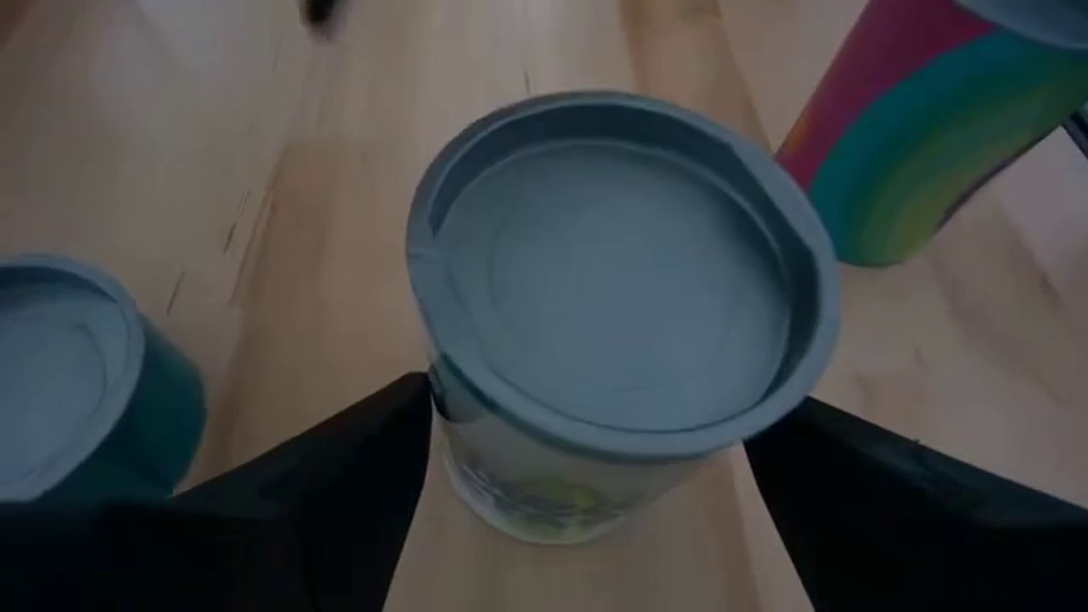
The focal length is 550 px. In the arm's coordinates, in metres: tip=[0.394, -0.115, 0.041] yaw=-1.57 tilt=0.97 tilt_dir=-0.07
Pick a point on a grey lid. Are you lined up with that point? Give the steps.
Grey lid: pixel (623, 289)
Where the gripper would land, going straight down: (598, 407)
Offset right in the image ≈ -0.002 m
Offset up in the image ≈ 0.003 m
Image right, in the arm's axes = (cos(yaw), sin(yaw)) = (cos(-1.57), sin(-1.57)) = (0.001, -1.000)
Image up, in the arm's axes = (-sin(yaw), cos(yaw)) = (1.000, 0.001)
Move = offset right × image right + offset up × image up = -0.002 × (0.001, -1.000) + 0.003 × (1.000, 0.001) = (0.003, 0.002) m
Goal = tip + move = (0.394, -0.115) + (0.003, 0.002) = (0.397, -0.113) m
Distance to move = √(0.003² + 0.002²) = 0.004 m
Lined up (within 0.02 m)? 0.004 < 0.02, so yes
